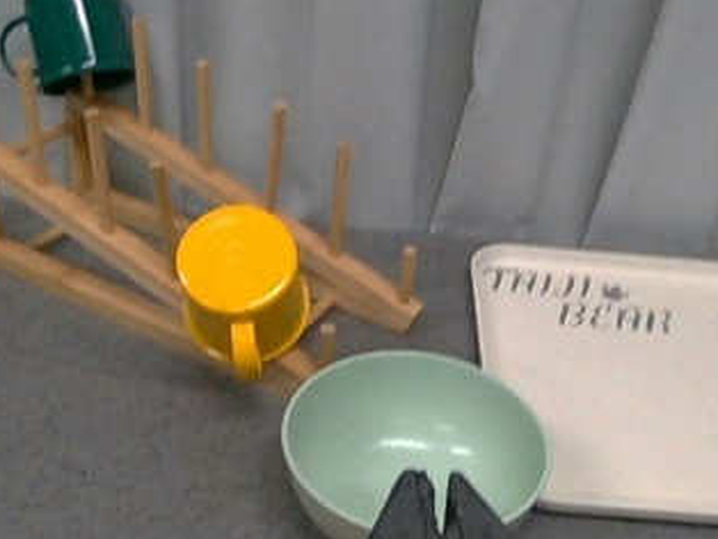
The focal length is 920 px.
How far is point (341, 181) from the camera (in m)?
0.623
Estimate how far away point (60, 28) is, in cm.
64.2
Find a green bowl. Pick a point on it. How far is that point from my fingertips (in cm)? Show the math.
Where the fingertips would meet: at (427, 504), depth ≈ 10.2 cm
Green bowl: at (385, 414), depth ≈ 51.8 cm
Forward = object depth - fingertip depth = 51.8 - 10.2 = 41.6 cm
Right of the fingertips ≈ 1.8 cm
Down from the fingertips ≈ 2.5 cm
Straight-line distance = √(forward² + right² + down²) = √(41.6² + 1.8² + 2.5²) = 41.7 cm
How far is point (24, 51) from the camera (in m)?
0.685
